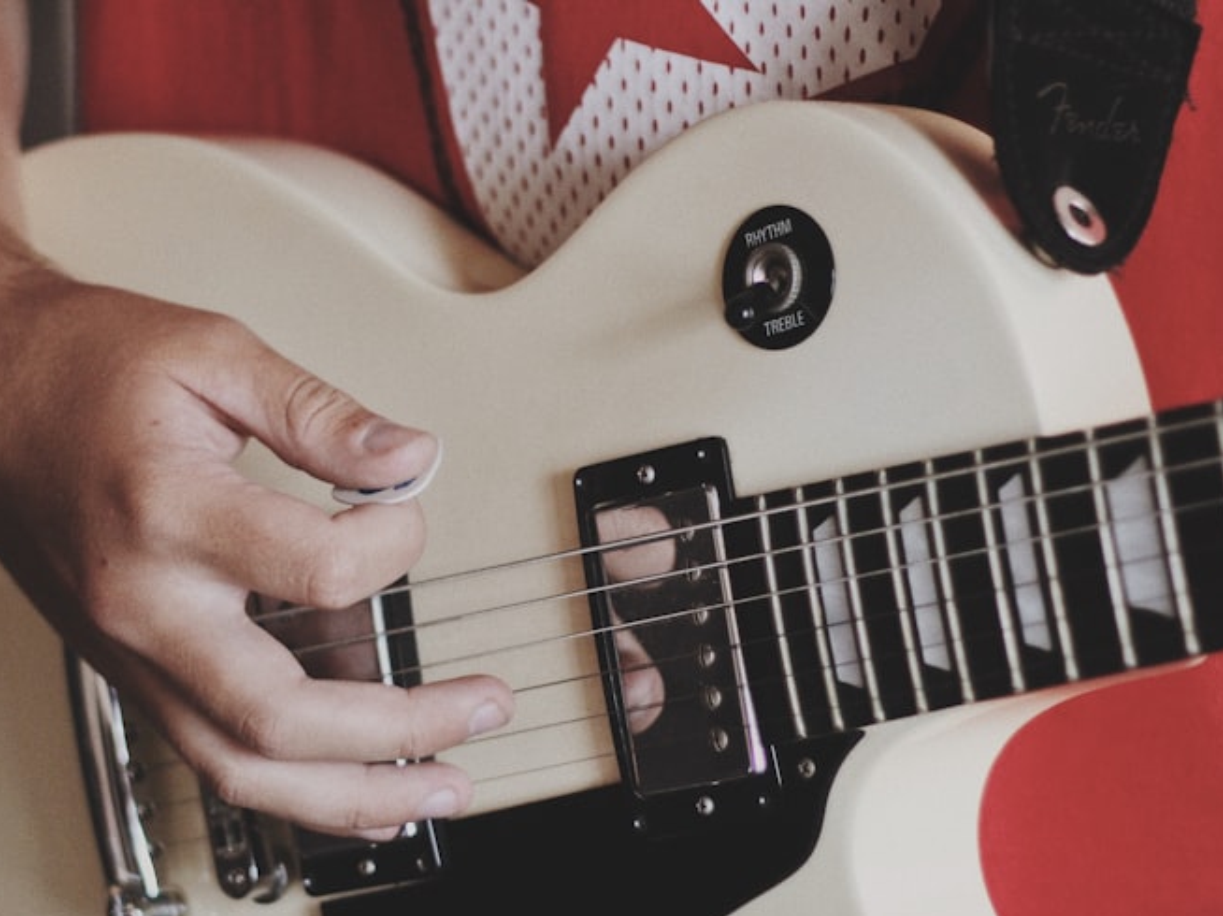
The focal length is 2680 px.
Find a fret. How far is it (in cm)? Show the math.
Pixel: (969, 576)
Opposite edges: (950, 457), (990, 696)
Apparent size = √((990 − 950)² + (696 − 457)²) = 242 px
Physical size ≈ 5.4 cm
Depth = focal length × physical size / apparent size = 2680 × 5.4 / 242 = 59.8 cm
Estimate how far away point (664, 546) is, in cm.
64.5
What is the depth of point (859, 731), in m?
0.621
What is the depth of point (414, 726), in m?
0.646
